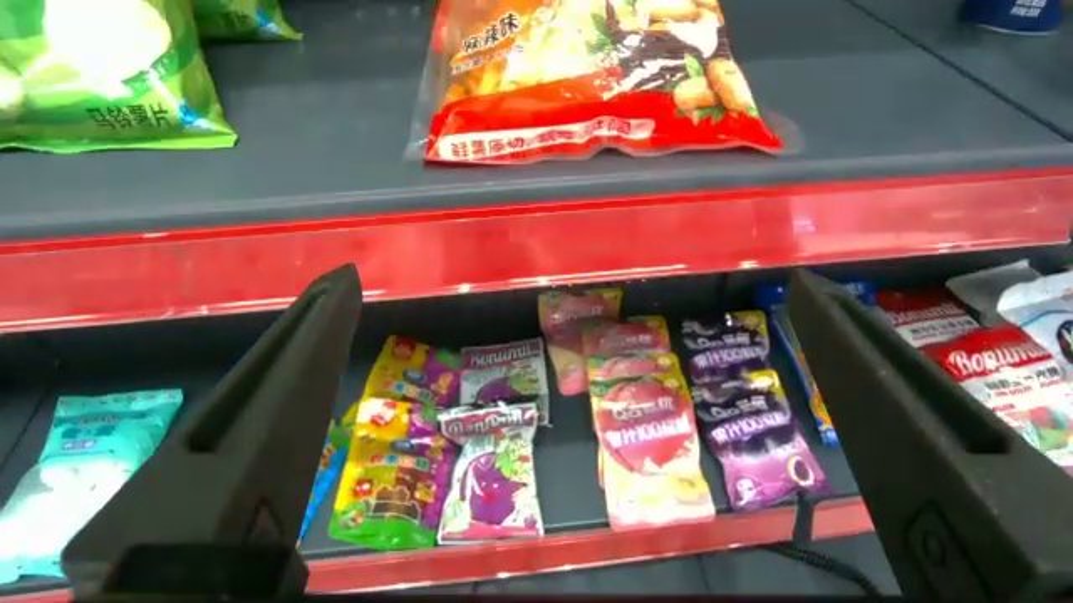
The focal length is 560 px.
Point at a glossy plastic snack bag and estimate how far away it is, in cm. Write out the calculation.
Location: (597, 76)
Opposite edges: (431, 82), (746, 82)
Size in pixels = 746 − 431 = 315 px
Actual size ≈ 15.8 cm
Depth = focal length × actual size ÷ size in pixels = 560 × 15.8 ÷ 315 = 28.1 cm
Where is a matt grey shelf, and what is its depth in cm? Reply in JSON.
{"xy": [336, 151], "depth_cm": 28.5}
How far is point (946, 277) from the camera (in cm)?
79.4
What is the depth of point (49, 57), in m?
0.260
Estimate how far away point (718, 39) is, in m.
0.265
